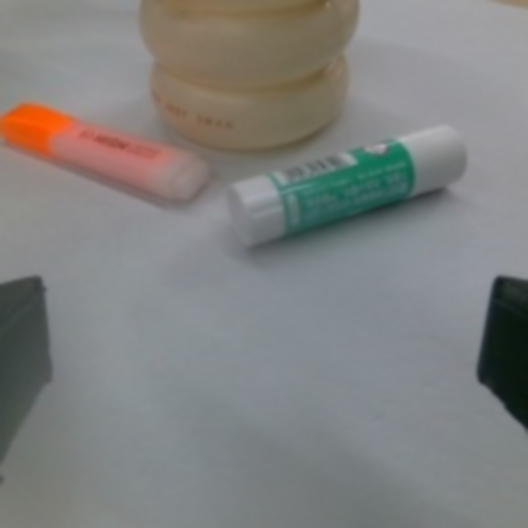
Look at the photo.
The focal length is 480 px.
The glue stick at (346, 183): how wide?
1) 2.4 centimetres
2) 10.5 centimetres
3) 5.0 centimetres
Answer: 1
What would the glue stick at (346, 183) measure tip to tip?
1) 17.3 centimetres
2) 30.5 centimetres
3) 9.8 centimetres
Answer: 3
